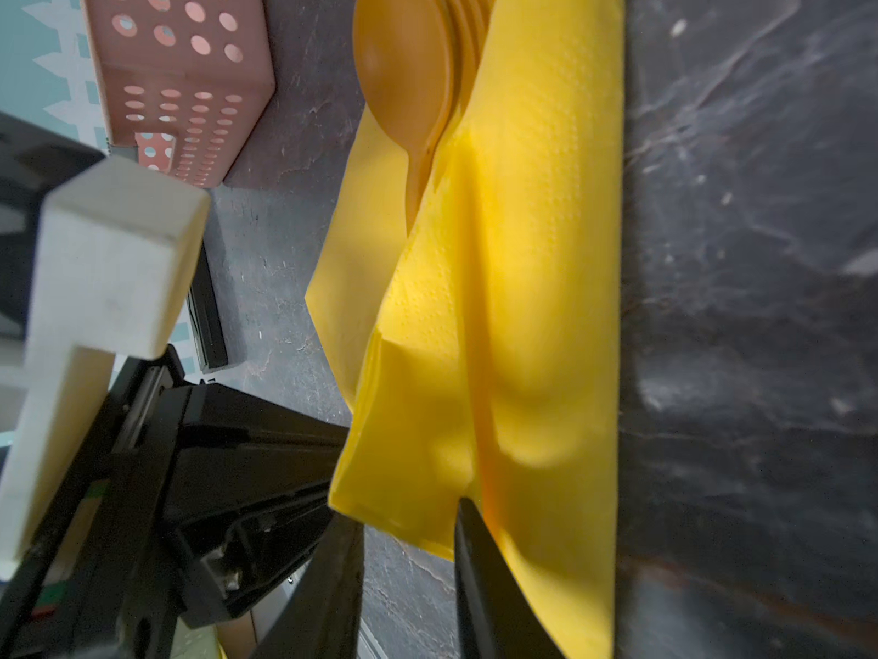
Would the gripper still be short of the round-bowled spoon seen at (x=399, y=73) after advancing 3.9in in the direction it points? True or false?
False
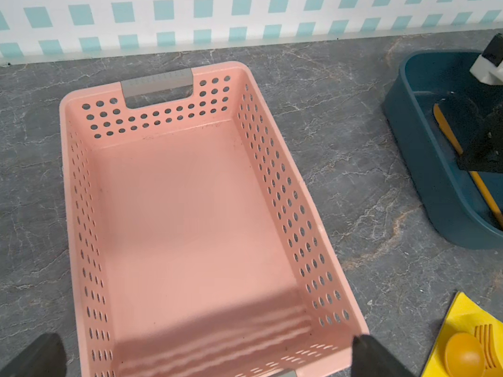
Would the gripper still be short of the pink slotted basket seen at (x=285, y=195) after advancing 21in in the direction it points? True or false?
False
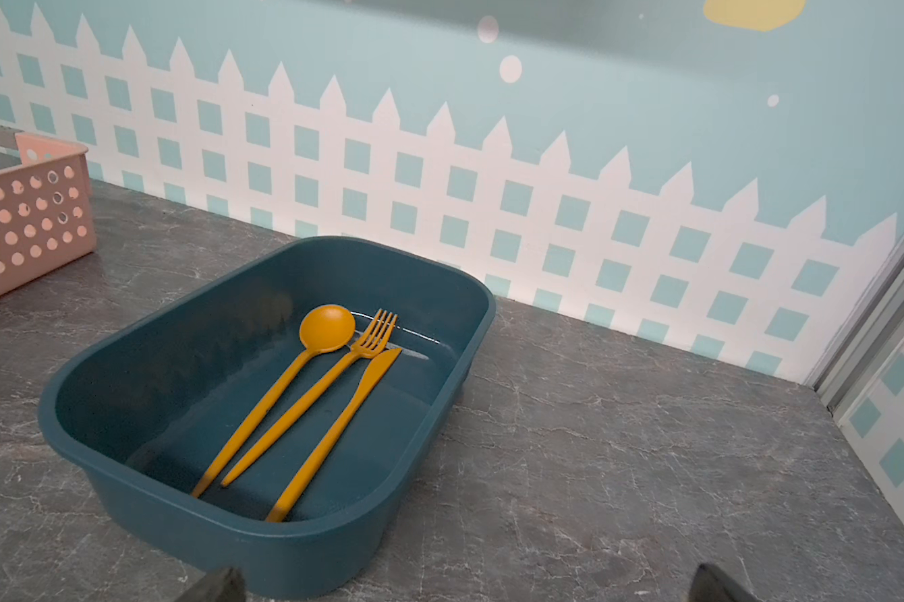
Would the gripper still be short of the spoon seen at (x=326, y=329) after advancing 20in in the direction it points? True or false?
False
